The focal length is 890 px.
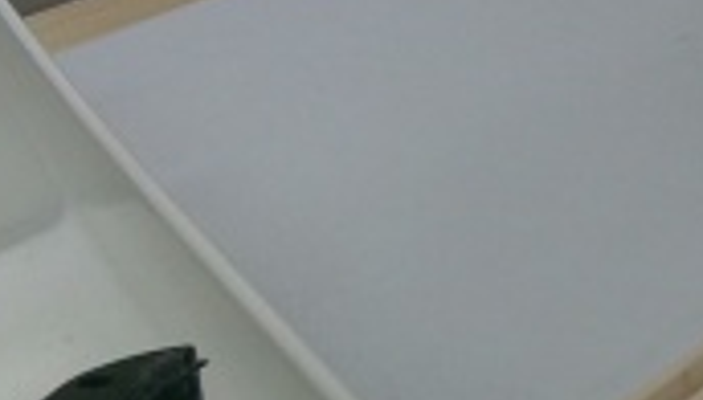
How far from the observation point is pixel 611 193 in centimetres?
29.2

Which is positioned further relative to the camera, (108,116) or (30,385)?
(108,116)

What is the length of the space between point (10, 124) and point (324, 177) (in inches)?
3.86

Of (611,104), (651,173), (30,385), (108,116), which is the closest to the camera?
(30,385)

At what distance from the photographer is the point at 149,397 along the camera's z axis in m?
0.085

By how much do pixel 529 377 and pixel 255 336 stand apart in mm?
117

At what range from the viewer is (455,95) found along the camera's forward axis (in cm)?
35.5

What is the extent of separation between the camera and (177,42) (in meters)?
0.424

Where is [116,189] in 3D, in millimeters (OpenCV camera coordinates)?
(-46, -1, 195)

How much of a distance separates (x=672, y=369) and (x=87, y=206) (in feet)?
0.587

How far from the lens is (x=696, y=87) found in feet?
1.097

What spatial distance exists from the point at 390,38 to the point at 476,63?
45mm

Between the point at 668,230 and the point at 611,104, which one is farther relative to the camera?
the point at 611,104

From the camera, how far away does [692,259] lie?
260 millimetres

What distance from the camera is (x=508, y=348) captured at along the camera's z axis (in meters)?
0.246

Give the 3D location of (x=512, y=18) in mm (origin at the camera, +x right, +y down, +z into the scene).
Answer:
(72, -80, 399)

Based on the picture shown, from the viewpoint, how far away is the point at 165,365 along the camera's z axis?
3.58 inches

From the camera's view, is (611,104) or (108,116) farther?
(108,116)

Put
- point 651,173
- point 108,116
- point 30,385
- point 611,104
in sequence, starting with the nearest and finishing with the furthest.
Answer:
point 30,385, point 651,173, point 611,104, point 108,116

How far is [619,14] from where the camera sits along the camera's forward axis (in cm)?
38.9

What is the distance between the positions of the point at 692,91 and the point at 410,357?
0.167 metres

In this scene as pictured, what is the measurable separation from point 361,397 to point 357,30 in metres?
0.211

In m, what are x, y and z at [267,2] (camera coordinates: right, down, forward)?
(-0.035, -0.091, 0.445)
